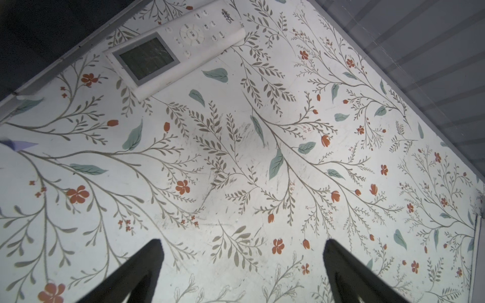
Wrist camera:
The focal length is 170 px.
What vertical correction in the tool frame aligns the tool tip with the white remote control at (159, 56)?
Shift 9 cm up.
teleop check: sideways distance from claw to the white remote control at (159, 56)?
Just about 9 cm left.
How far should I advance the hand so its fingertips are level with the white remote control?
Looks like 14 cm.
